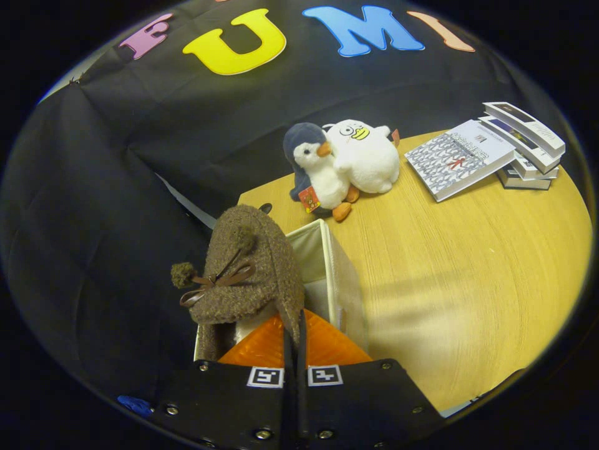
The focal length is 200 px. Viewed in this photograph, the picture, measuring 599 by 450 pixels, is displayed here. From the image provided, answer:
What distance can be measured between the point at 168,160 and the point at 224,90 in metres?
0.422

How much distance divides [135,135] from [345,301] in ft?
3.343

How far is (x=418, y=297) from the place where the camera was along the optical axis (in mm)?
280

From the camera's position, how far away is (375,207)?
1.429 ft

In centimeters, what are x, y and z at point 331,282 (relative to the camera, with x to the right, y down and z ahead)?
(3.1, 6.3, 19.0)

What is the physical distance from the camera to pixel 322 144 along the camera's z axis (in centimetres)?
36.1

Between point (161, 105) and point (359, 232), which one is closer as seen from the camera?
point (359, 232)

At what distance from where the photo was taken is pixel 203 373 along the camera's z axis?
5.6 cm

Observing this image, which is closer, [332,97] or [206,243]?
[332,97]

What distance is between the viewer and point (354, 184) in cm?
44.5

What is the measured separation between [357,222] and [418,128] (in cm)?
53.2

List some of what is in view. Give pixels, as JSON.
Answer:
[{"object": "brown fuzzy shoe", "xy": [246, 275]}, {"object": "open white box", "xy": [336, 275]}, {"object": "table", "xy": [470, 269]}]

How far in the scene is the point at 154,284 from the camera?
0.623m

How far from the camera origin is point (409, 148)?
1.611 ft

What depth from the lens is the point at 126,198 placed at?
1.972 feet

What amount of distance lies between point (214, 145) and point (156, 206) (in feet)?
1.252

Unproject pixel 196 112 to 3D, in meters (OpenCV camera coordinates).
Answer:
(-0.372, -0.479, 0.571)

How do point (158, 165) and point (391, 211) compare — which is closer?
point (391, 211)
